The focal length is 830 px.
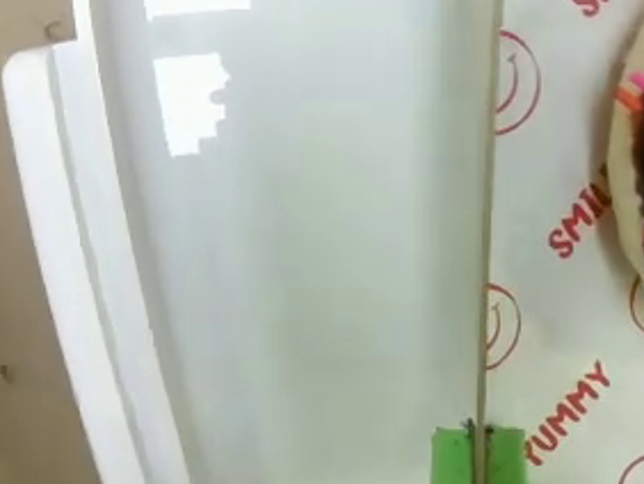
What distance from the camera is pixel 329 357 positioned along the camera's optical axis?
0.18m

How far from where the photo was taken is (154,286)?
0.17 meters

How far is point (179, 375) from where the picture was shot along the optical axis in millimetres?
173

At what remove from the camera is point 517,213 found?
0.14 meters

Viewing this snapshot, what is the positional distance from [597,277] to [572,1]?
50 millimetres

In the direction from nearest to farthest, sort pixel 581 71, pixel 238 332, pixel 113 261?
pixel 581 71 < pixel 113 261 < pixel 238 332

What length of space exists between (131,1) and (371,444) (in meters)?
0.11

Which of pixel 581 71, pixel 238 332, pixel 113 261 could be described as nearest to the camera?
pixel 581 71

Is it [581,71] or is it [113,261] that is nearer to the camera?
[581,71]

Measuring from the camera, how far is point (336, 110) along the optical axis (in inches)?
6.68

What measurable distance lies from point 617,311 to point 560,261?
1.5 cm

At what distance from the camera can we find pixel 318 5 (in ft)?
0.54

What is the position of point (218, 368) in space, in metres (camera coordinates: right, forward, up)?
(-0.023, 0.179, -0.028)

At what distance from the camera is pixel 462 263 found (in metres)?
0.18

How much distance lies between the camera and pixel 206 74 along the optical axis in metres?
0.16

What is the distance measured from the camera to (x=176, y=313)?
0.17 m

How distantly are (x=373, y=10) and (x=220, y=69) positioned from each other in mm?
34

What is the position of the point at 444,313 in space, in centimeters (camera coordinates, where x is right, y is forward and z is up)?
(2.7, 18.3, -1.6)

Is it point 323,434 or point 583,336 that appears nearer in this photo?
point 583,336

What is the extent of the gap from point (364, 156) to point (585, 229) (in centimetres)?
5.1

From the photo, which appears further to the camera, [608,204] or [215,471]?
[215,471]

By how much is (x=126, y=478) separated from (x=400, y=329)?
0.07m

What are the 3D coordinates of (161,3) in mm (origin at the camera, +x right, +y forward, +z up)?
(-33, 158, 47)
